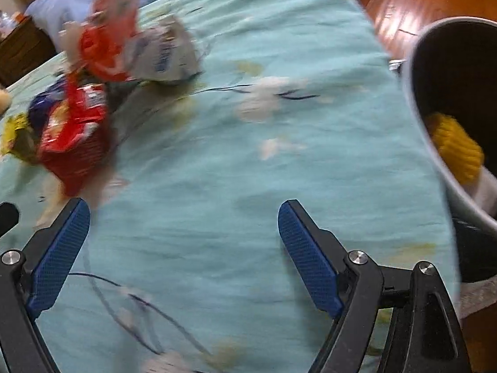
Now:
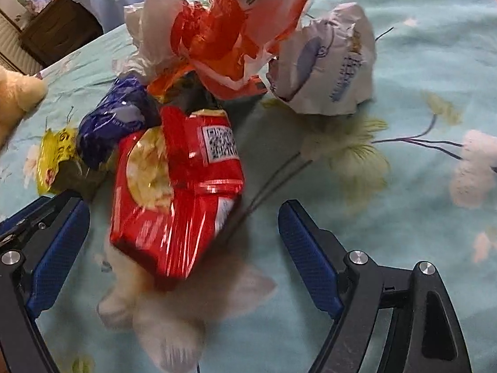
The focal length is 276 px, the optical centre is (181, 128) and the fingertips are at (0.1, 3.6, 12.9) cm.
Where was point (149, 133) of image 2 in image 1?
[65, 101]
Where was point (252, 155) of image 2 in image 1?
[127, 113]
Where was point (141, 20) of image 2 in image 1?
[63, 41]
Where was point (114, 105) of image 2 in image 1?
[49, 91]
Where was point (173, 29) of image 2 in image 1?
[80, 43]
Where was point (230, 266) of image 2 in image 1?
[105, 175]
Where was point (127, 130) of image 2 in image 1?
[54, 105]
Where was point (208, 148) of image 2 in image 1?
[88, 101]
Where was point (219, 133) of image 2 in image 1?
[96, 93]
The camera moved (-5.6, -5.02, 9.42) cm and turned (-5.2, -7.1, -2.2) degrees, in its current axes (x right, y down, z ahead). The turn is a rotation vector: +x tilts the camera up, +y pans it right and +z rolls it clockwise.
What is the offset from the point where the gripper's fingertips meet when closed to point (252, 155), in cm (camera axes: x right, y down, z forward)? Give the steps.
Same point in image 1: (127, 113)
Lens distortion: small
Without the rotation = (127, 113) rotated by (5.2, 7.1, 2.2) degrees = (163, 87)
Shift in x = 163 - 252 = -89 px
Pixels from centre = 163 - 181 = -18 px
Depth = (focal length · move right - pixels from centre · move ahead) / shift = (276 · (-5.6) - (-18) · 9.42) / (-89) = (-1545.6 - (-169.56)) / (-89) = -1376.04 / (-89) = 15.5 cm
Right of the camera = (x - centre x) · depth / focal length = (252 - 181) · 15.5 / 276 = 4.0 cm
Down from the camera = (y - centre y) · depth / focal length = (155 - 128) · 15.5 / 276 = 1.5 cm
From the fingertips = (right, down, depth) - fingertips = (4.0, 1.5, 15.5) - (0.1, 3.6, 12.9) = (3.9, -2.1, 2.6) cm
If I closed now, would that point be between the fingertips? no
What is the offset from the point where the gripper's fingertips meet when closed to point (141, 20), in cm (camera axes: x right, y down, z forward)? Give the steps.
Same point in image 1: (63, 41)
Lens distortion: too large to triangulate
Depth by eye ≈ 14.6 cm
Right of the camera ≈ -2.2 cm
Down from the camera ≈ -6.1 cm
From the fingertips = (right, down, depth) - fingertips = (-2.2, -6.1, 14.6) - (0.1, 3.6, 12.9) = (-2.3, -9.7, 1.7) cm
If I closed now, would that point be between the fingertips? no
